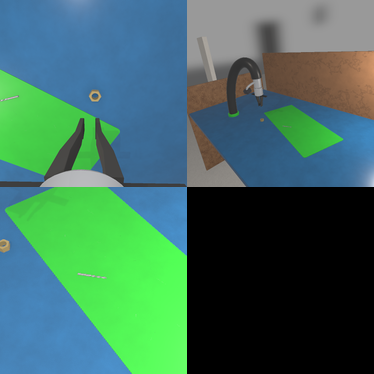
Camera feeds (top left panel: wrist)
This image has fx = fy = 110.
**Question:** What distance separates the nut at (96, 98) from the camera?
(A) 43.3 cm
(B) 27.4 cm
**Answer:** B

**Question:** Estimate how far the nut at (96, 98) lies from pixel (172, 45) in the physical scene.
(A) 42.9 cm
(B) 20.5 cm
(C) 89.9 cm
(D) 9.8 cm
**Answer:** B

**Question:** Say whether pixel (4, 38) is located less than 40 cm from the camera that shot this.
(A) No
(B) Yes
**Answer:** B

